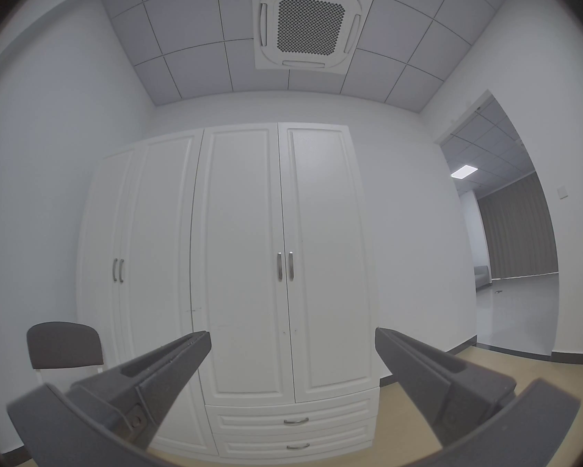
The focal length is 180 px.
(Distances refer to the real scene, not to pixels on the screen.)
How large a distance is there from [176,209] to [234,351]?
2.167 feet

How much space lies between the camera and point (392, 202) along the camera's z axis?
1466 mm

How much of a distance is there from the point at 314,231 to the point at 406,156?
1.642 m

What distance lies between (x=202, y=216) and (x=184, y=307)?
391 mm

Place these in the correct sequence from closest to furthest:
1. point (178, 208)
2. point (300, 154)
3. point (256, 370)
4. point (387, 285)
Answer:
point (256, 370) → point (178, 208) → point (300, 154) → point (387, 285)

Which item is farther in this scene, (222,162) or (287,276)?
(222,162)

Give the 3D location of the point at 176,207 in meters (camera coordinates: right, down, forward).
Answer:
(-0.520, -0.122, 0.722)

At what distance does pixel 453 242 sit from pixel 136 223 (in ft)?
8.286

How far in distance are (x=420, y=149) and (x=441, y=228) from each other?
0.943 m

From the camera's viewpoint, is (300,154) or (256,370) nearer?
(256,370)

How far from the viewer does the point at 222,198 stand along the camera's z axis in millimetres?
751

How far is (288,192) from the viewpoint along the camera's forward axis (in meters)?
0.785

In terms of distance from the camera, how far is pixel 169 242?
0.683 metres

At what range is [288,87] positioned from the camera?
168.6 centimetres

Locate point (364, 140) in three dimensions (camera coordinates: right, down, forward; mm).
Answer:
(732, -937, 1614)

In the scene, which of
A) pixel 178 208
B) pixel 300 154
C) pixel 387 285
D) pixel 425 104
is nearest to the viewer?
pixel 178 208

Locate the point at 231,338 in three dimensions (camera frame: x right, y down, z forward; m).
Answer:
(-0.238, 0.413, 0.621)

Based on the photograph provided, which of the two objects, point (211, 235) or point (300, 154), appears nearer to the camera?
point (211, 235)

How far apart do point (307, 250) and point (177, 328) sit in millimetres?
644

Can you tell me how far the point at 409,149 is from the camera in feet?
5.492

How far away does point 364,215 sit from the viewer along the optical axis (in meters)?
0.793

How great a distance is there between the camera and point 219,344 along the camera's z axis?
23.96 inches

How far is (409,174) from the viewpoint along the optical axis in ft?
5.174
